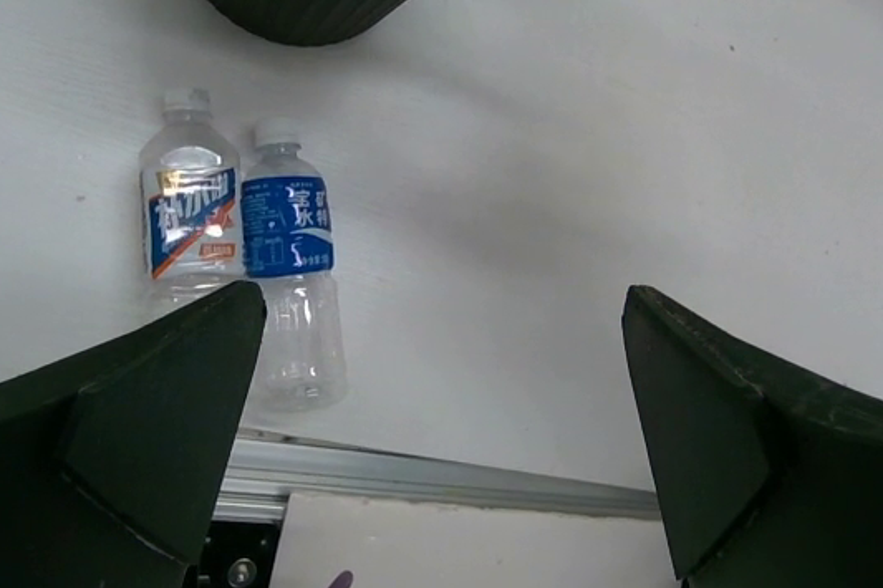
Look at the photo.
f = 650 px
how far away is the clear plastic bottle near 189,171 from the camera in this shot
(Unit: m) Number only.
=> 0.421
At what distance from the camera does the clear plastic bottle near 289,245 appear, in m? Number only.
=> 0.447
